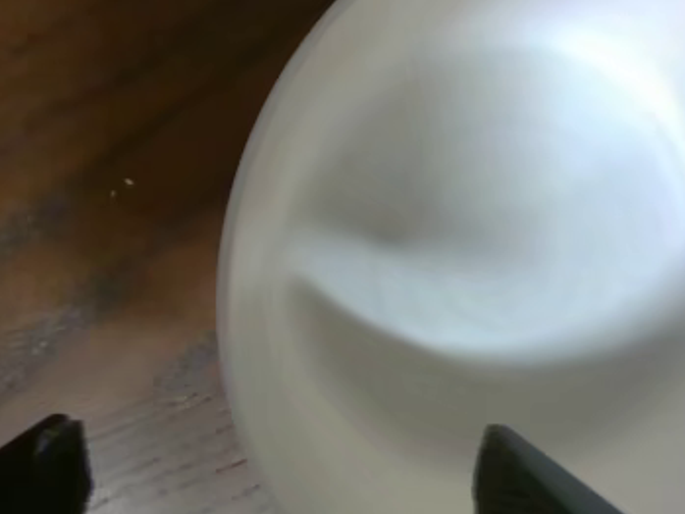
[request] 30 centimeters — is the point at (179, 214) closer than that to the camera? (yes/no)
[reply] yes
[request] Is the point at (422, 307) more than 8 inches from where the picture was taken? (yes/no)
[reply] no
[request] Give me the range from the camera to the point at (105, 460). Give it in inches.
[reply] 5.3 inches
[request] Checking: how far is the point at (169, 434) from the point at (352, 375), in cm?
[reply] 4.2 centimeters
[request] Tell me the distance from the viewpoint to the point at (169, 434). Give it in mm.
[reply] 137 millimeters
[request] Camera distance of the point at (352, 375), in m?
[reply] 0.137 meters
